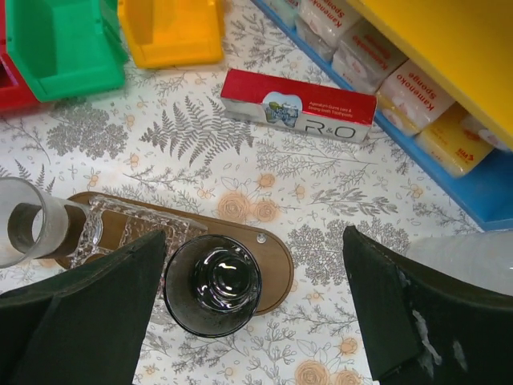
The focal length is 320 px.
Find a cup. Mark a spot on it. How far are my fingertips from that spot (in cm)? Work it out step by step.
Where the fingertips would meet: at (253, 236), depth ≈ 14.9 cm
Cup: at (212, 278), depth ≈ 30.4 cm
Ahead = object depth - fingertip depth = 30.4 - 14.9 = 15.5 cm
Right of the fingertips ≈ -4.1 cm
Down from the fingertips ≈ 6.1 cm
Total distance = √(ahead² + right² + down²) = √(15.5² + (-4.1)² + 6.1²) = 17.2 cm
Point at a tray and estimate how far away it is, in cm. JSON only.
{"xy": [271, 254], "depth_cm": 36.4}
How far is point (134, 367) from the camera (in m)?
0.112
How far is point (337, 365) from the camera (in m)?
0.362
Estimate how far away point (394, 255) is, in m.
0.108
